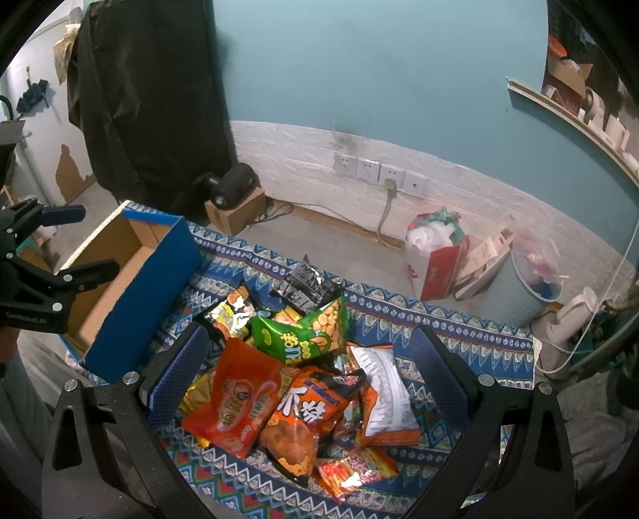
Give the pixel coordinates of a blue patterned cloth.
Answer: (439,315)
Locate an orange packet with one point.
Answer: (240,403)
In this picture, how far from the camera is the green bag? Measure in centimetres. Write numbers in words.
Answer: Thirty centimetres
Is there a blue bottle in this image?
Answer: No
